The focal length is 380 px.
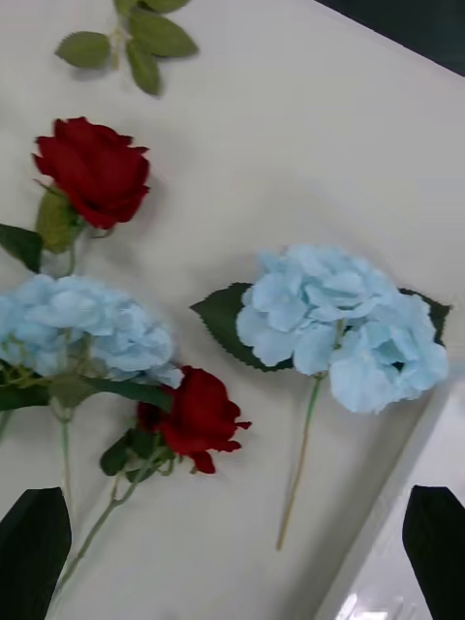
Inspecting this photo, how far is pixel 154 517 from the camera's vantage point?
1.175 feet

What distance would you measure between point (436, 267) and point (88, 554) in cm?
42.3

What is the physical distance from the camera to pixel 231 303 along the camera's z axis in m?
0.310

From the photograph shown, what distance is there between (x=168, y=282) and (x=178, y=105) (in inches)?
6.25

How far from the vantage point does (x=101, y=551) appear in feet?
1.182

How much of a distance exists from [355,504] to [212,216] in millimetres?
299

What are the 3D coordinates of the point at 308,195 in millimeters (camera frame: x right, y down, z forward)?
(73, -104, 342)

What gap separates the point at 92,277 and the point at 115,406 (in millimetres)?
121

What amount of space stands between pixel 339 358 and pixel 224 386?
0.355ft

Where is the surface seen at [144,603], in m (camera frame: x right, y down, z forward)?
(-0.080, 0.281, 0.363)

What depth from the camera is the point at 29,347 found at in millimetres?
286

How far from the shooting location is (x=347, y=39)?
1.096 ft

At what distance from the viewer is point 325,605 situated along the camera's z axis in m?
0.343

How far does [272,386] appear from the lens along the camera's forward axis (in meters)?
0.351

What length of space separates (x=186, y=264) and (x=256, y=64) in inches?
7.44

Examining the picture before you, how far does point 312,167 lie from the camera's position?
1.116 ft

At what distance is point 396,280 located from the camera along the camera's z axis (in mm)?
345

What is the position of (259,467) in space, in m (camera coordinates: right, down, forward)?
(0.030, 0.146, 0.355)
